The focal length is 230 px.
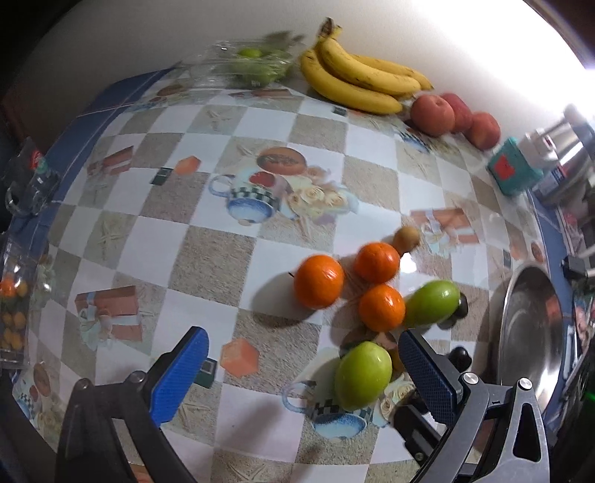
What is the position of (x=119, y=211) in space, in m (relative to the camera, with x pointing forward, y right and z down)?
(0.189, -0.201, -0.056)

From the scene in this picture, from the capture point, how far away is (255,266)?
18.8 centimetres

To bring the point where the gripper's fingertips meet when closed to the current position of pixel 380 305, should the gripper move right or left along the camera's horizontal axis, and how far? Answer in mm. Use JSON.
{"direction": "right", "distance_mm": 57}

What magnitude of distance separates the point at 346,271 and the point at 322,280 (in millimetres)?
50

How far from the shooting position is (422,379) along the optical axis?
79 mm

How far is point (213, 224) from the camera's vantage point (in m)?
0.196

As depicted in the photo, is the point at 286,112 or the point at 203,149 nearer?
the point at 203,149

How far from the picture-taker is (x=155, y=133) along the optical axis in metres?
0.228

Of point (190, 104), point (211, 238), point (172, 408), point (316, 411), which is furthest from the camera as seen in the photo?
point (190, 104)

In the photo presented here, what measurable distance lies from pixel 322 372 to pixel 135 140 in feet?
1.190

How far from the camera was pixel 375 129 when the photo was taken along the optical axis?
26.2 centimetres

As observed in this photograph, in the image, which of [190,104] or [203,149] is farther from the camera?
[190,104]

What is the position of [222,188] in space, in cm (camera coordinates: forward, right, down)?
(20.9, -7.8, -7.3)

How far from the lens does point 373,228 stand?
21.1cm

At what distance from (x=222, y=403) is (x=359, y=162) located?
274mm

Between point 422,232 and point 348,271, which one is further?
point 422,232

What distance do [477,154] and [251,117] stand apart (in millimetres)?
396

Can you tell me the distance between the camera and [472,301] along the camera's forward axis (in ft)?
0.648

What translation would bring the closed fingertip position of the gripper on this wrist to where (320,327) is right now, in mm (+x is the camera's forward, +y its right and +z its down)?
(46, 16, 18)

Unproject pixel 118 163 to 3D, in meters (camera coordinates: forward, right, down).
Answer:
(0.209, -0.244, -0.131)

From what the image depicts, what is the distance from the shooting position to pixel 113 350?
0.473 feet

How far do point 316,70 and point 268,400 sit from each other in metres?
0.400

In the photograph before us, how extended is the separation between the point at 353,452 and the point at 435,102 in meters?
0.444

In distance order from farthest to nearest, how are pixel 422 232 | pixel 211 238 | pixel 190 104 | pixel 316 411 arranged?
1. pixel 190 104
2. pixel 422 232
3. pixel 211 238
4. pixel 316 411

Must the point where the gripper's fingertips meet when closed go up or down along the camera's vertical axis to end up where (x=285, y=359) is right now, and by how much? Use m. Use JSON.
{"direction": "down", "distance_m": 0.041}

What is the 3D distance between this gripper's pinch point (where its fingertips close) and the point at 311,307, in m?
0.030

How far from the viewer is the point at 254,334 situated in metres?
0.169
